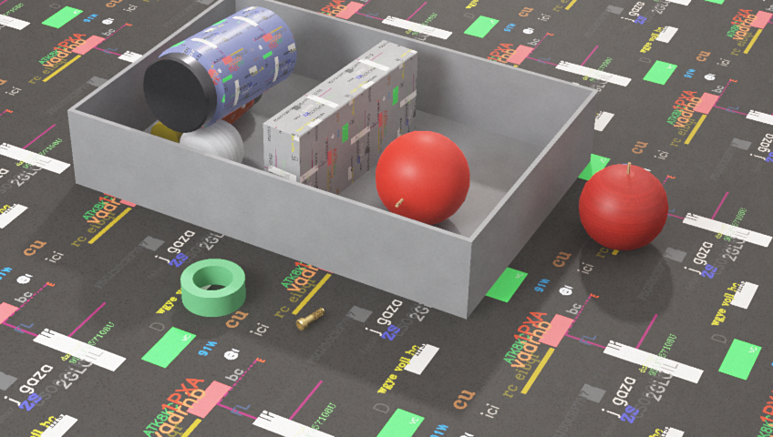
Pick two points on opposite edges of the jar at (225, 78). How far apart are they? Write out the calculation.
Real size ≈ 7.2 cm
Edges: (198, 32), (242, 106)
Apparent size = sqrt((242 - 198)^2 + (106 - 32)^2) = 86 px
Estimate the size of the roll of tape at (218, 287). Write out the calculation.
Real size ≈ 4.9 cm
Edges: (182, 289), (244, 286)
Apparent size = sqrt((244 - 182)^2 + (289 - 286)^2) = 62 px
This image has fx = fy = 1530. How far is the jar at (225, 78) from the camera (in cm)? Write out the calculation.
Depth = focal length * real size / apparent size = 1530 * 7.2 / 86 = 128.1 cm
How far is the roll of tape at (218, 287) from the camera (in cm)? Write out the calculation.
Depth = focal length * real size / apparent size = 1530 * 4.9 / 62 = 120.9 cm
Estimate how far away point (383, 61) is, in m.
1.343
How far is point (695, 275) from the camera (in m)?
1.251
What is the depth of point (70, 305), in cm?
120.1
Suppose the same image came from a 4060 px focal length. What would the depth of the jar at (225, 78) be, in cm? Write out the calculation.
Depth = focal length * real size / apparent size = 4060 * 7.2 / 86 = 339.9 cm
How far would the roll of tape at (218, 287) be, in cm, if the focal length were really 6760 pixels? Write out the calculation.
Depth = focal length * real size / apparent size = 6760 * 4.9 / 62 = 534.3 cm
